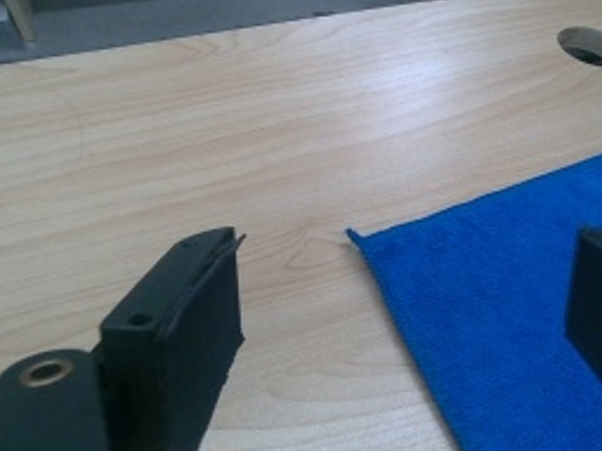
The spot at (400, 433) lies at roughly 18.3 cm from the camera.
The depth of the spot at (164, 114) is 28.8 cm.
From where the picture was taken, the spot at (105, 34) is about 131.8 cm away.
